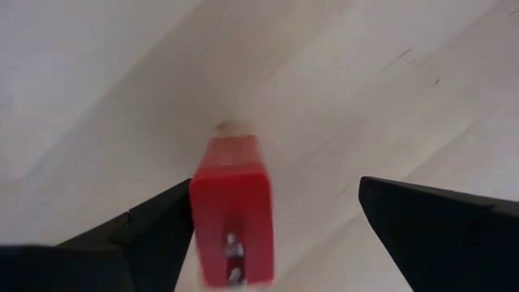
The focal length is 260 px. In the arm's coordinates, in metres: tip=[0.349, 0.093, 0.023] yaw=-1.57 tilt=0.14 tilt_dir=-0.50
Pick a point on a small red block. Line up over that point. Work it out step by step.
Small red block: at (231, 212)
Where the gripper would land: (273, 161)
Error right in the image ~ -0.021 m
Error up in the image ~ 0.003 m
Image right, in the arm's axes = (cos(yaw), sin(yaw)) = (cos(-1.57), sin(-1.57)) = (0.001, -1.000)
Image up, in the arm's axes = (-sin(yaw), cos(yaw)) = (1.000, 0.001)
Move = error right * image right + error up * image up = -0.021 * (0.001, -1.000) + 0.003 * (1.000, 0.001) = (0.003, 0.021) m
Goal = tip + move = (0.349, 0.093) + (0.003, 0.021) = (0.352, 0.114) m
Length of the move = sqrt(0.003**2 + 0.021**2) = 0.021 m
Already lined up (within 0.02 m)? 0.021 >= 0.02, so no
